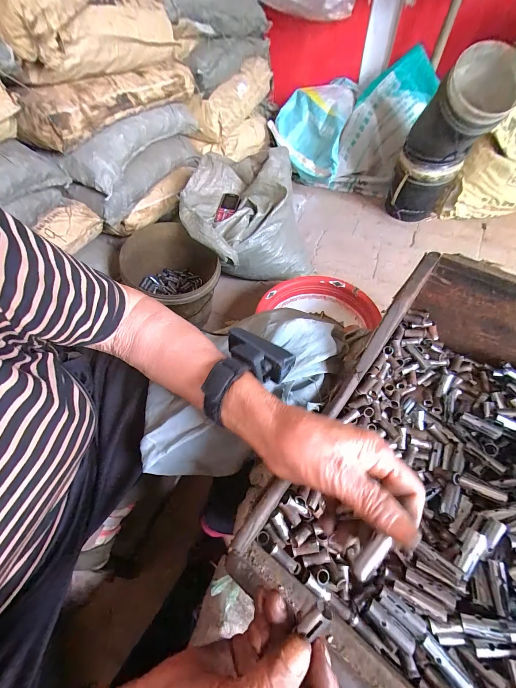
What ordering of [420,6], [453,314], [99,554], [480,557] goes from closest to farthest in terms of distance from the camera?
[480,557] → [453,314] → [99,554] → [420,6]

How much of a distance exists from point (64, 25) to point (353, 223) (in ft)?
3.444

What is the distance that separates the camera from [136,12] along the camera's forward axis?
2.140 feet

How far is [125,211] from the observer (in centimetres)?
81.5

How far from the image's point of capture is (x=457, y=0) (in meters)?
1.057

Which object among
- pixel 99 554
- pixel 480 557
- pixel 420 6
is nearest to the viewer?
pixel 480 557

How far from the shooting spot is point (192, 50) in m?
0.807

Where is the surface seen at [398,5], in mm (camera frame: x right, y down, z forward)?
(555, -1344, 1129)

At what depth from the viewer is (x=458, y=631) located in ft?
0.747

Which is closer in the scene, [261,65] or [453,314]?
[453,314]

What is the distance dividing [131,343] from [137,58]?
2.691ft

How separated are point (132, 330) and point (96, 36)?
0.748 meters

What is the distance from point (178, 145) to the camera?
3.108ft

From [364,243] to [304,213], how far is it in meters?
0.313

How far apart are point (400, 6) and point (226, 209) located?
3.825 feet

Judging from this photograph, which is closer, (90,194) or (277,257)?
(90,194)

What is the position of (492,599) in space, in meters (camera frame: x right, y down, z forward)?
(0.191, 0.208, 0.231)

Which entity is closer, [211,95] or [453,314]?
[453,314]

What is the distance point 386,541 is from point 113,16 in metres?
1.041

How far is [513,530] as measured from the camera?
0.252 meters

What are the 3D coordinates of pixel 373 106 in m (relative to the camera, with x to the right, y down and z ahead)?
(0.498, -1.029, 1.230)

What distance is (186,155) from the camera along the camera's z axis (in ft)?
3.195

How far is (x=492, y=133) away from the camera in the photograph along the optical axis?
103.0 centimetres
